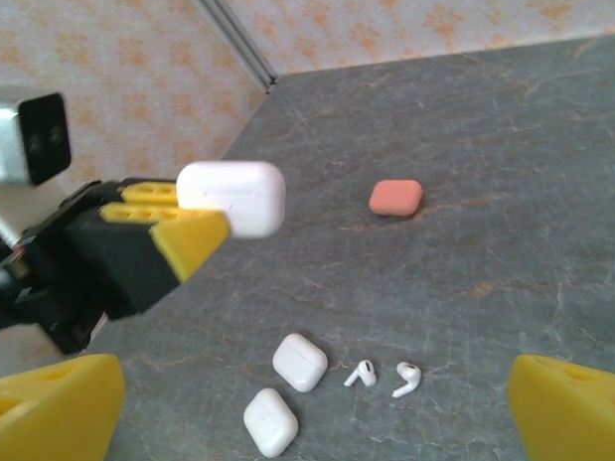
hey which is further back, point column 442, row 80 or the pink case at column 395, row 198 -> Point column 442, row 80, it's more distant.
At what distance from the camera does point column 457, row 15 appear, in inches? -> 21.0 in from the camera.
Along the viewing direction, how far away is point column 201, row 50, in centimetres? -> Roughly 77.5 cm from the viewpoint.
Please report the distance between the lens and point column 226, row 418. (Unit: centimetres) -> The depth is 42.1 cm.
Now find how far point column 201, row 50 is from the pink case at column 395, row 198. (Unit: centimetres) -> That's roughly 56.3 cm.
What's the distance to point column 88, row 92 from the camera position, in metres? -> I'd say 0.652 m.
